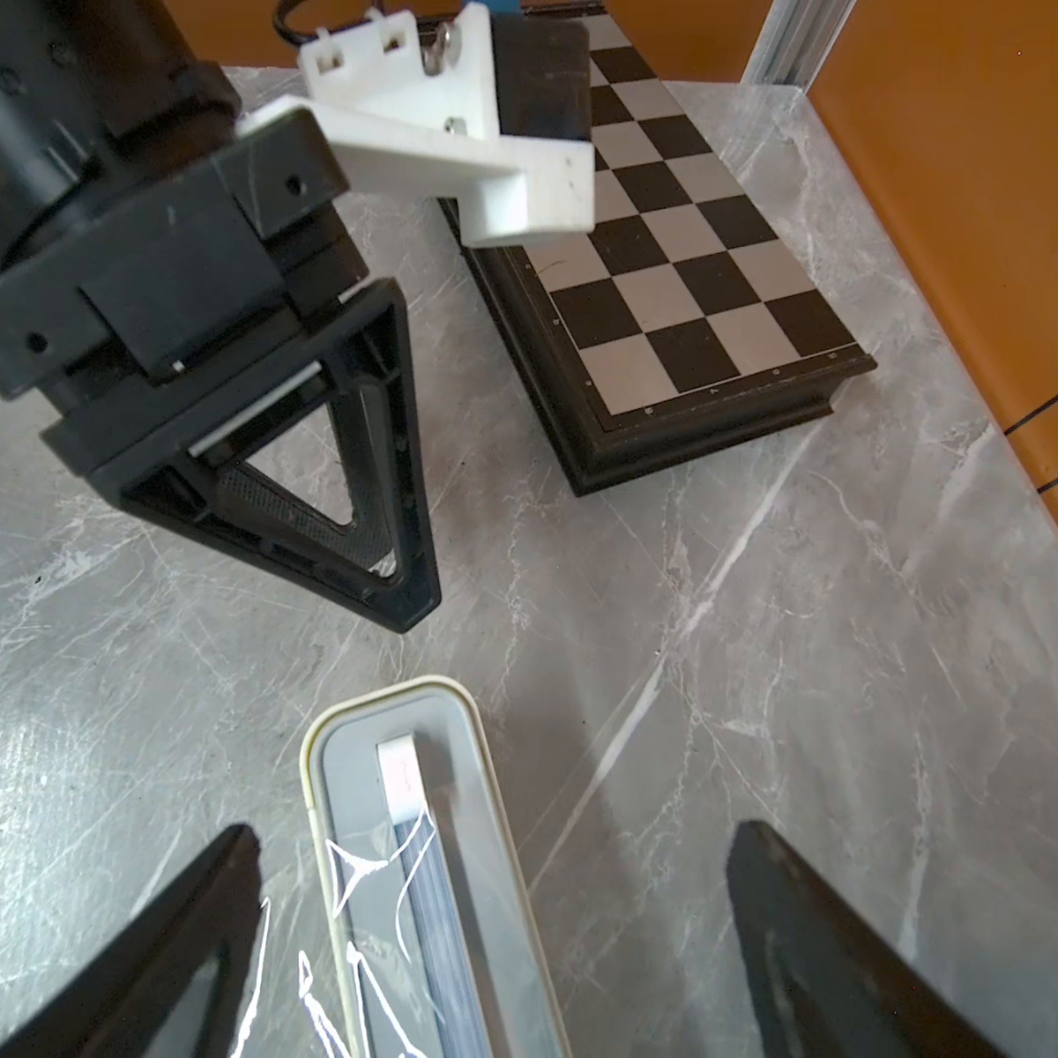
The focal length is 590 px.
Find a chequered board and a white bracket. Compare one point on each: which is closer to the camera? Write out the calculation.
Chequered board: pixel (687, 302), depth ≈ 30.4 cm
White bracket: pixel (428, 137), depth ≈ 13.6 cm
Depths: 13.6 < 30.4
Answer: white bracket
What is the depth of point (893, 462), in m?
0.324
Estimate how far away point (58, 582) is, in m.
0.246
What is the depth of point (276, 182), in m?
0.098
